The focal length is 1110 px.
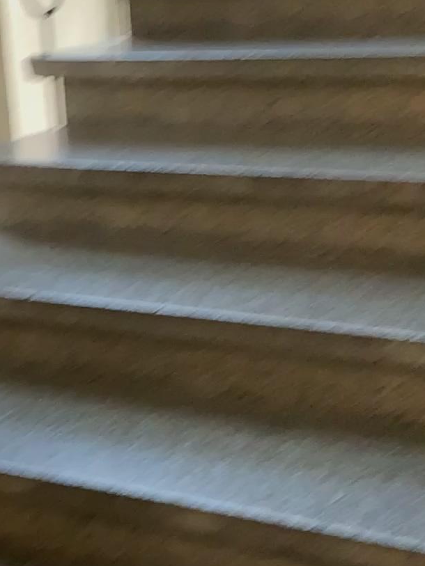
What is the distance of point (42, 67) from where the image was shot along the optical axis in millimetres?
2463

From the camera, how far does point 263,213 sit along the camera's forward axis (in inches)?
80.7

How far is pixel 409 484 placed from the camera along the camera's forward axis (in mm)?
1536

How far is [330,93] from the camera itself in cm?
221

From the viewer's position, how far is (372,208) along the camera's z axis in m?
1.96

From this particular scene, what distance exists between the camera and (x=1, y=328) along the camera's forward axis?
75.4 inches

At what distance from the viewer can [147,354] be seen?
6.02ft

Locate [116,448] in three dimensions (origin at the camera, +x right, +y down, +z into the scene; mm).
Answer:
(-147, 254, 1686)

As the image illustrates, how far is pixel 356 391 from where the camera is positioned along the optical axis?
1700mm

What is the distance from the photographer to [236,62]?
2.30 m
